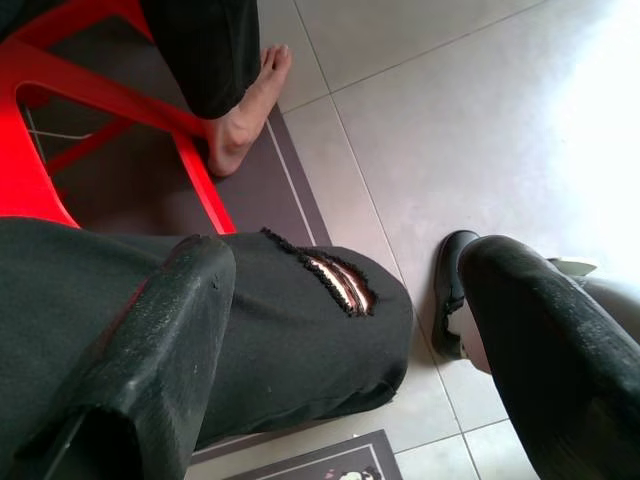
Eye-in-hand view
Q1. How much more distant from the viewpoint is point (518, 79) than point (175, 302)?
A1. Roughly 0.565 m

Q2. Point (478, 276) from point (198, 258), distance?
A2. Roughly 0.062 m

Q3. Can you tell how far point (286, 185) is from the camera?
A3. Roughly 0.680 m

Q4. depth of point (535, 236) relative to point (201, 349), how much more
A4. Roughly 0.544 m

Q5. Estimate the camera's range to point (198, 258).
A5. Roughly 0.082 m

Q6. Let me check the distance from point (535, 236) to point (201, 349).
A6. Roughly 0.648 m

Q7. Checking: how far is point (478, 276) from my camera right now?
A7. Roughly 0.093 m

